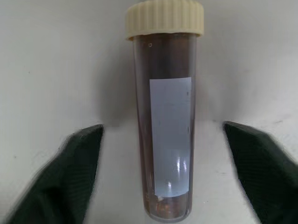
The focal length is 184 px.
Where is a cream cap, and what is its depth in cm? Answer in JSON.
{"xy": [164, 18], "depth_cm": 6.7}
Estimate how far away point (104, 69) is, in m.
0.10
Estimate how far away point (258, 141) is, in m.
0.07
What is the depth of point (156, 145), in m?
0.09
